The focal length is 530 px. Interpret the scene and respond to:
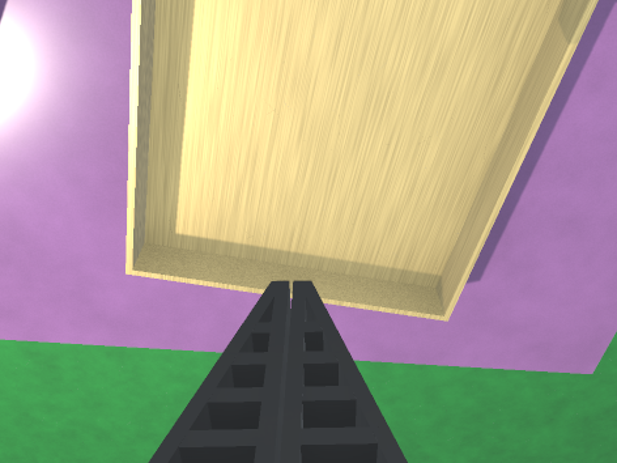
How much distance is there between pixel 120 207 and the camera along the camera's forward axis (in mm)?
262

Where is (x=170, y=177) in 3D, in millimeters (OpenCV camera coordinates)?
(-63, -25, 248)

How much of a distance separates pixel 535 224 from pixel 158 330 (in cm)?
21.3

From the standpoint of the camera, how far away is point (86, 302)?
0.978 ft

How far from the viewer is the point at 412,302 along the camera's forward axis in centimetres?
27.3

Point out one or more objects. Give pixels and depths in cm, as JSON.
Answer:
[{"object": "tray", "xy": [348, 79], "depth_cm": 22.0}]

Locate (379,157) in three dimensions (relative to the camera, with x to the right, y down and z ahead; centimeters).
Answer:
(3.3, -3.4, 24.1)

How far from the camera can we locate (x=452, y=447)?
60.15 inches

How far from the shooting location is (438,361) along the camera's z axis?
1.067ft

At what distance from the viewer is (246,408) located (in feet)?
0.317

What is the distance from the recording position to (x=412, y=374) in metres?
1.347

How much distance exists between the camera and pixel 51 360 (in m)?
1.318
